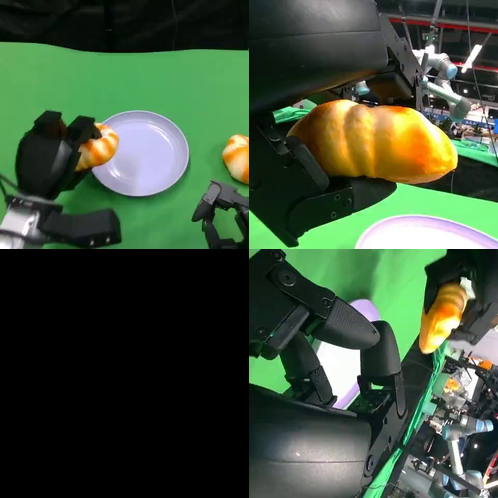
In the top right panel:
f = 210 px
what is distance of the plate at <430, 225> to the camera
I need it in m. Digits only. 0.27
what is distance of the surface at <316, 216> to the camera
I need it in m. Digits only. 0.09
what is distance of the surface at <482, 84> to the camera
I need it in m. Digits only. 5.68
